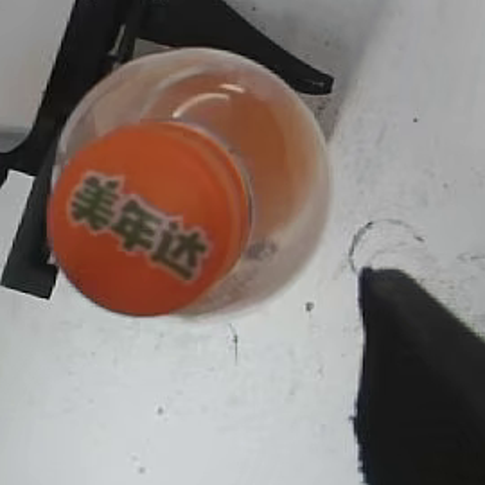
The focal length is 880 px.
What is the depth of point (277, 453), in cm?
37.2
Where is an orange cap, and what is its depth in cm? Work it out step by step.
Location: (151, 216)
Edge pixels: (60, 263), (240, 173)
Span in pixels = √((240 − 60)² + (263 − 173)²) = 201 px
True span ≈ 3.2 cm
Distance from the camera = focal length × true span ÷ span in pixels = 880 × 3.2 ÷ 201 = 14.0 cm
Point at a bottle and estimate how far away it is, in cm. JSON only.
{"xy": [191, 194], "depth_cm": 13.6}
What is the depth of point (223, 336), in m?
0.372
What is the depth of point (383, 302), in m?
0.106
